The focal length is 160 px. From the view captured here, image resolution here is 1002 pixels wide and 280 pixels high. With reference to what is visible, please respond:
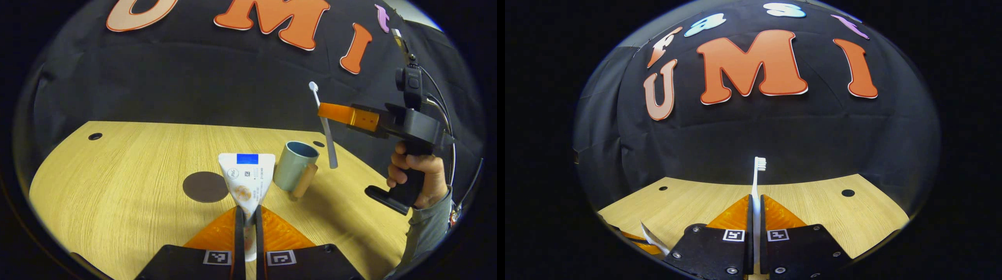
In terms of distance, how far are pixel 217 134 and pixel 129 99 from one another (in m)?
0.386

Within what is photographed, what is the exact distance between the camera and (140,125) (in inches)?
20.09

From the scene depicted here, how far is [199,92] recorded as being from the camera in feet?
1.696

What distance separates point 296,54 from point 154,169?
2.128 feet

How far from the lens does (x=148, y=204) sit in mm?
249

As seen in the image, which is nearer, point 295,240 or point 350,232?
point 295,240

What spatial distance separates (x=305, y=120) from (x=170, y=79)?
60.8cm

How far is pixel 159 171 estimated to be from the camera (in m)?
0.342

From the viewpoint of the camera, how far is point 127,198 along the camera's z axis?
0.239 m

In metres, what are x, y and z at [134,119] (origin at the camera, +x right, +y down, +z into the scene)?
(-0.456, -0.095, 0.502)

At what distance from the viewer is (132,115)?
49.1 cm

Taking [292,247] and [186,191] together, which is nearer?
[292,247]

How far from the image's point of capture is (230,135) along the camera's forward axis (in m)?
0.590

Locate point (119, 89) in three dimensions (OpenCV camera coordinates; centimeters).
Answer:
(-48.1, -21.5, 41.2)

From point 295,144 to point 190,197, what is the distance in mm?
289

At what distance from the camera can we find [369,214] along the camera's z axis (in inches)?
12.11

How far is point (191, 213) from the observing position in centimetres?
26.2

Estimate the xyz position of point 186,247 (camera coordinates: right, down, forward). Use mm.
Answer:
(-34, 67, 62)

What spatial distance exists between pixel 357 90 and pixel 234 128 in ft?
2.259

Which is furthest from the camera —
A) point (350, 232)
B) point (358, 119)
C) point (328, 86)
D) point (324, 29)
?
point (328, 86)

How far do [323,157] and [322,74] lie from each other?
0.403 meters

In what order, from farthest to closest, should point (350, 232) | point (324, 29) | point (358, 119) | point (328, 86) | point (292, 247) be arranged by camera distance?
point (328, 86) > point (324, 29) > point (350, 232) > point (358, 119) > point (292, 247)

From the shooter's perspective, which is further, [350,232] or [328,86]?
[328,86]
